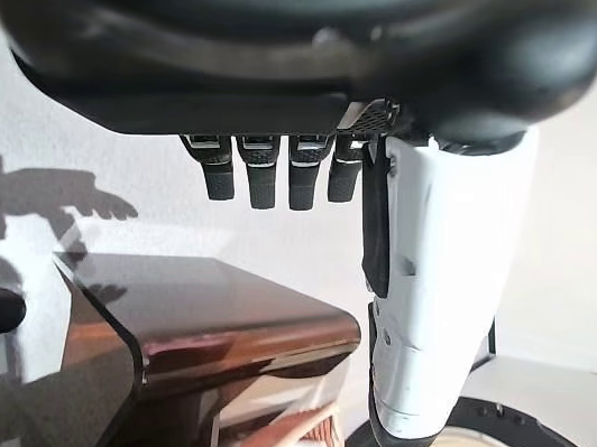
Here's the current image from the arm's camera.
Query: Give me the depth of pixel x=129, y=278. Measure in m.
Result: 0.473 m
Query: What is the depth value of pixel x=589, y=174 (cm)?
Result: 150.7 cm
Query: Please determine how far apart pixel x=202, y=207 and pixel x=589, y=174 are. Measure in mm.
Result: 1582 mm
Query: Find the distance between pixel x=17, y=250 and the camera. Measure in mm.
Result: 523 mm
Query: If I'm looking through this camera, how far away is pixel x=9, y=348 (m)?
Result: 0.504 m
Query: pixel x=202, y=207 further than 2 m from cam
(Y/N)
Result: N
